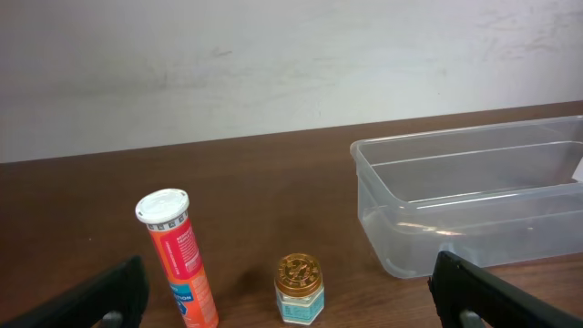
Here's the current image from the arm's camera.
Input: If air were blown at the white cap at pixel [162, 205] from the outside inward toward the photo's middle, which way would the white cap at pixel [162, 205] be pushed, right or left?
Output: right
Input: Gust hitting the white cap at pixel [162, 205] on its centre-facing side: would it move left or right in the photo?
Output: left
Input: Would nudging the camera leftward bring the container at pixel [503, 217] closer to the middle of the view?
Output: no
